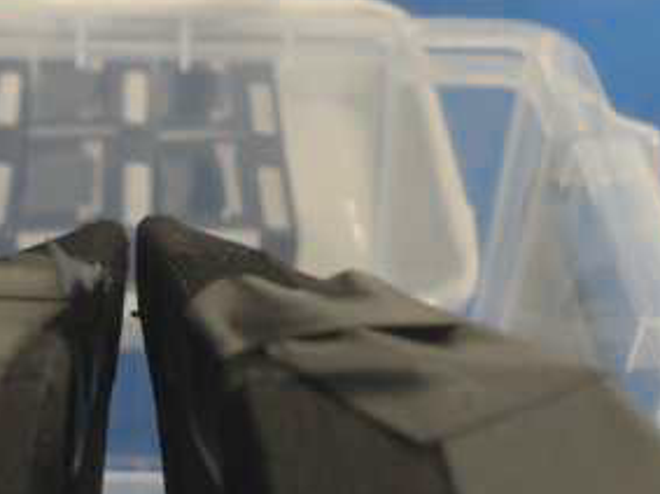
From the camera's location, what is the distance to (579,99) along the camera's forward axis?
413 mm

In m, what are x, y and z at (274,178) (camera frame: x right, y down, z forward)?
(-0.017, -0.021, 0.460)

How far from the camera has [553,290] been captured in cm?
40.8

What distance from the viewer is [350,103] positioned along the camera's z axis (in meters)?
0.44

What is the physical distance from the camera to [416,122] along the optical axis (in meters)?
0.44

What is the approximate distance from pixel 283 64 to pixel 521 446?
35.7 centimetres

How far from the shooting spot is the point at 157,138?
44.9cm

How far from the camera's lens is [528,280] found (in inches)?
17.15

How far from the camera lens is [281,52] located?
0.43 metres

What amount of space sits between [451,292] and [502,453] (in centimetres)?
39.0

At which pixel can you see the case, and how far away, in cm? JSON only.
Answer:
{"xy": [556, 133], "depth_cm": 41.2}

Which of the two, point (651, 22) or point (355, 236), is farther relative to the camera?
point (651, 22)

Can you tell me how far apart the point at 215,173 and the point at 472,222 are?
3.13 inches

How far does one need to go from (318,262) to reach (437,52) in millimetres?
85

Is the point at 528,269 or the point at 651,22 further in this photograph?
the point at 651,22

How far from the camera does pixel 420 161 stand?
0.45m

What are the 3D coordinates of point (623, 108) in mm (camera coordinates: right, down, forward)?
(135, -64, 699)

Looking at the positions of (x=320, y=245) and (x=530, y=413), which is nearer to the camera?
(x=530, y=413)
